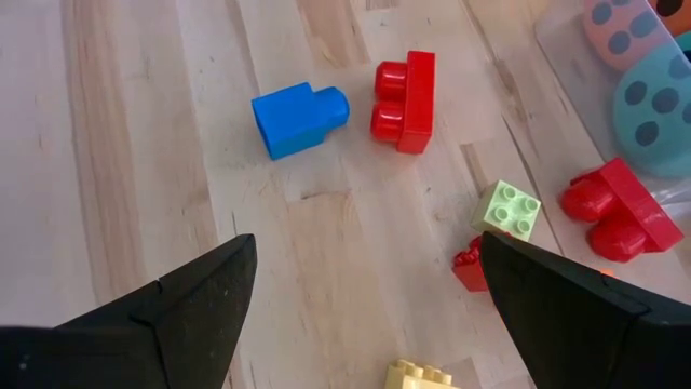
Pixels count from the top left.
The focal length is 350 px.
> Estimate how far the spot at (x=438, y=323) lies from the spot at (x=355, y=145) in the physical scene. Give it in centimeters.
12.9 cm.
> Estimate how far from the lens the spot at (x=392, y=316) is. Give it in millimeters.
217 mm.
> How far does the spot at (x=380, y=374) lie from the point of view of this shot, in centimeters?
20.7 cm.
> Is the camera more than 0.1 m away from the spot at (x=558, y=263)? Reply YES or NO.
NO.
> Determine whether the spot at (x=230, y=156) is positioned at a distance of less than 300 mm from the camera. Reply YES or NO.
YES.
